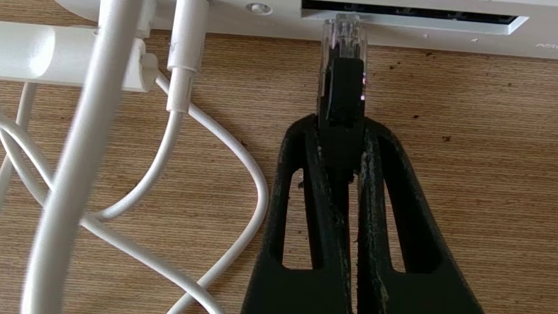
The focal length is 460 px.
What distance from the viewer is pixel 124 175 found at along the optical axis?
14.9 centimetres

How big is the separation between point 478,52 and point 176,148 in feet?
0.331

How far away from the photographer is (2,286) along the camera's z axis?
146 millimetres

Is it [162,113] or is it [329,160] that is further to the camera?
[162,113]

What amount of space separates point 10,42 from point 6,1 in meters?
0.042

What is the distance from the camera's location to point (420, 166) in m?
0.142

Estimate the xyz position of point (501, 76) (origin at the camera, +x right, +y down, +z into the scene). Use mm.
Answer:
(72, -26, 144)

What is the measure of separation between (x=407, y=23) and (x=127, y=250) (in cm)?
10.0

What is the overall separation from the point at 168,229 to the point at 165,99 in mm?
42

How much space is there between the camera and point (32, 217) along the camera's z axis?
0.487ft

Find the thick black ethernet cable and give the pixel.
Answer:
(343, 92)

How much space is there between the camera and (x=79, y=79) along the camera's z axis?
12.6 centimetres

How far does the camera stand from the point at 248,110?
148 millimetres

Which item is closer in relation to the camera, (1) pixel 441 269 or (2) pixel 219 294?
(1) pixel 441 269

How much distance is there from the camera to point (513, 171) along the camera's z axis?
0.140 m

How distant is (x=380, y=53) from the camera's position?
14.7cm

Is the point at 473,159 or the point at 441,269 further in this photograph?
the point at 473,159

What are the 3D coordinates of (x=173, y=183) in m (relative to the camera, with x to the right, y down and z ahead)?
(-0.033, 0.008, 0.148)
